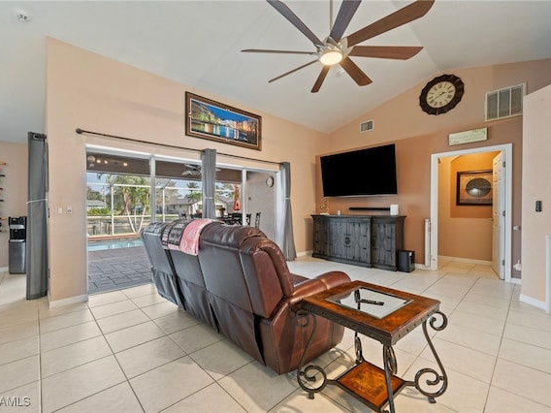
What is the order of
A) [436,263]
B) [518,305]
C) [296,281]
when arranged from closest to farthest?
[296,281], [518,305], [436,263]

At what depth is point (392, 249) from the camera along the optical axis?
4.86 metres

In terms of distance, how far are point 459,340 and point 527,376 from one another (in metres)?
0.51

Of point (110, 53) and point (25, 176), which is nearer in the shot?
point (110, 53)

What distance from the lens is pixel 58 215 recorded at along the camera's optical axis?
10.4 feet

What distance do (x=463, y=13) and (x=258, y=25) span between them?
8.87ft

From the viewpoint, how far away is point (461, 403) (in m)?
1.56

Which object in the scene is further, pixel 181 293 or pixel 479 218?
pixel 479 218

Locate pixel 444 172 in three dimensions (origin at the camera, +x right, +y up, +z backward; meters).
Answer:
(3.79, 0.77, -5.55)

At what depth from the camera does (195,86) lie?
4.34 metres

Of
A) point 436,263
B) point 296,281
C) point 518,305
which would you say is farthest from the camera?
point 436,263

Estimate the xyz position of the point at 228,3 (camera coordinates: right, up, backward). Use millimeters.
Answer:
(-570, 2457, -2973)

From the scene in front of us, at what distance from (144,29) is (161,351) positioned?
3.72 metres

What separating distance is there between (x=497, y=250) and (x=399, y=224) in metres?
1.63

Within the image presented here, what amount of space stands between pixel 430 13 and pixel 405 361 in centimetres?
427

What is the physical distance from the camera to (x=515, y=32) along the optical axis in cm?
347

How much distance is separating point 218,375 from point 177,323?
1.06m

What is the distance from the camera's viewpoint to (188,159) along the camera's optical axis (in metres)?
4.34

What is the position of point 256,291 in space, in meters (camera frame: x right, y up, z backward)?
(-0.12, -0.55, -1.61)

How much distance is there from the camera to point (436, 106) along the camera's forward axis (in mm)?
4901

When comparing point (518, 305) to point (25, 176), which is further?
point (25, 176)

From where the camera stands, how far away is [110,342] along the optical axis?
2.29m

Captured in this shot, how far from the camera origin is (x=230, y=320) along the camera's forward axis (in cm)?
201
